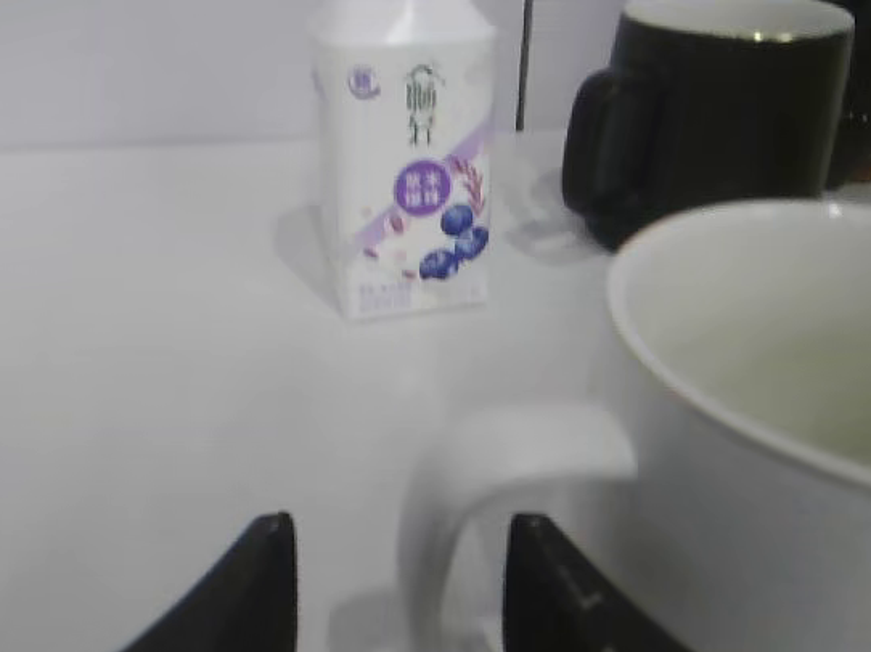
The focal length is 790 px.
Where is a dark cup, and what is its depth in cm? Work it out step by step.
Location: (714, 103)
Opposite edges: (571, 124), (836, 124)
Span in pixels = 836 - 571 = 265 px
Real span ~ 9.6 cm
Depth = focal length * real span / span in pixels = 790 * 9.6 / 265 = 28.6 cm
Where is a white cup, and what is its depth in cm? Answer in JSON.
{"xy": [725, 466], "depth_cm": 10.2}
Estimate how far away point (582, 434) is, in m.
0.119
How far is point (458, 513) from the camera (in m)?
0.125
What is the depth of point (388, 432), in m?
0.226
